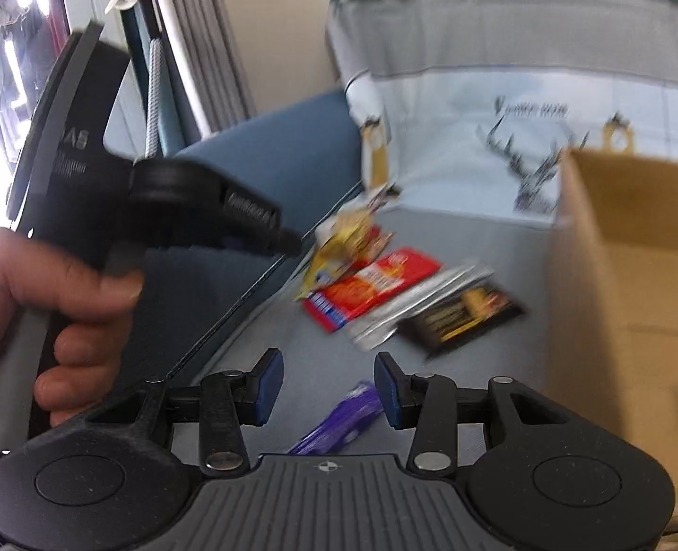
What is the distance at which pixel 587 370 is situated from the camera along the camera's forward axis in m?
0.133

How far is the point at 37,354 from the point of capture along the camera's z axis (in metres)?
0.105

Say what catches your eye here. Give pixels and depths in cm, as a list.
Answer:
- gold packet (342,247): 33.5 cm
- purple wrapper (337,422): 22.2 cm

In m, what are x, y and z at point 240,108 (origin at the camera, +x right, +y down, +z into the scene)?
(-0.279, -0.478, 0.903)

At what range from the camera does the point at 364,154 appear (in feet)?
1.686

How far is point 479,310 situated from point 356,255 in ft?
0.526

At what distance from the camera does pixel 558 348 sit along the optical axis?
0.213 meters

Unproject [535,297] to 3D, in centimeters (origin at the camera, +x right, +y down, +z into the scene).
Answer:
(19.6, 2.1, 31.3)

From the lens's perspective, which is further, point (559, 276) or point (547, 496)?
point (559, 276)

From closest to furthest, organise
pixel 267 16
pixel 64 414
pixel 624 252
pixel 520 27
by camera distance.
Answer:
pixel 64 414, pixel 624 252, pixel 520 27, pixel 267 16

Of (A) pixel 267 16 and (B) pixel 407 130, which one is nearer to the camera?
(B) pixel 407 130

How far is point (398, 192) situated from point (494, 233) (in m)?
0.201

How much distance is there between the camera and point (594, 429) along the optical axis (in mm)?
57

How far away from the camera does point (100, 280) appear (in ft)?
0.416

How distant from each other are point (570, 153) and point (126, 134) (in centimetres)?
102.3

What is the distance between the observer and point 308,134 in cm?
44.8

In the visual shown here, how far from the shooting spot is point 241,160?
36.0cm

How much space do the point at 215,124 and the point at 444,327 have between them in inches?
32.28
